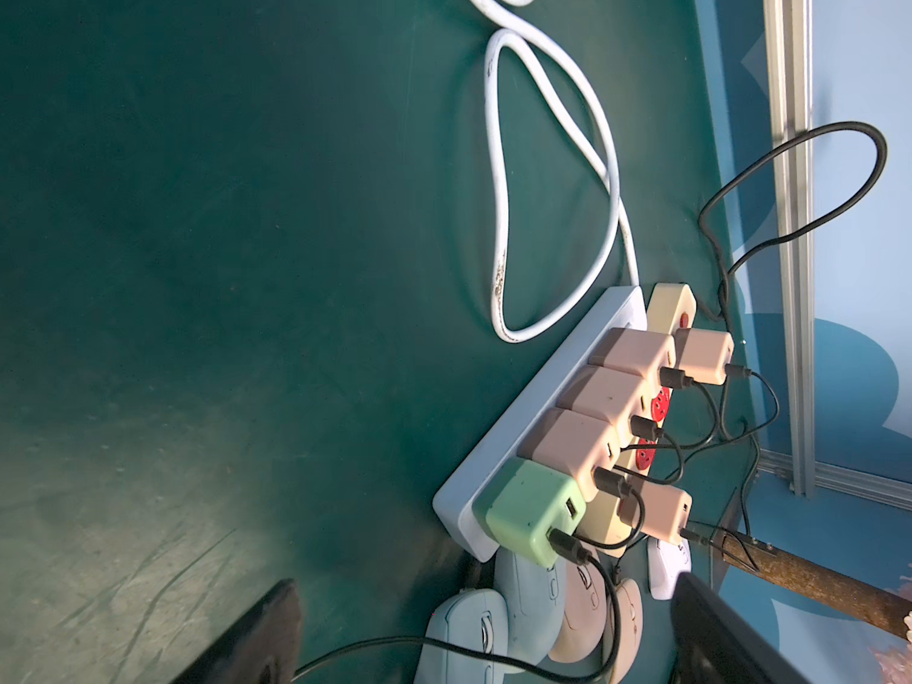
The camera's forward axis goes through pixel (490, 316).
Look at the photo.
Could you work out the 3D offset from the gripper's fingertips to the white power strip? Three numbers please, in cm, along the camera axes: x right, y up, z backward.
3.6, 2.9, -17.1
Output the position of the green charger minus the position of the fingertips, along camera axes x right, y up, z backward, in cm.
2.0, -2.3, -10.7
